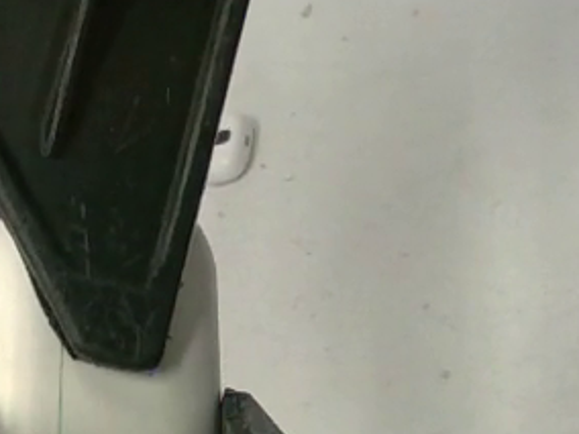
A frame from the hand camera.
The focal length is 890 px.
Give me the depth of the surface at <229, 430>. Approx. 12.0 centimetres
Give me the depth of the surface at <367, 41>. Approx. 64.6 centimetres
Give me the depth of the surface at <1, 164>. Approx. 12.4 centimetres
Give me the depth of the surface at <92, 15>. Approx. 12.9 centimetres
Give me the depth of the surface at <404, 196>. Approx. 56.5 centimetres
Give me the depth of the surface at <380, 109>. Approx. 61.0 centimetres
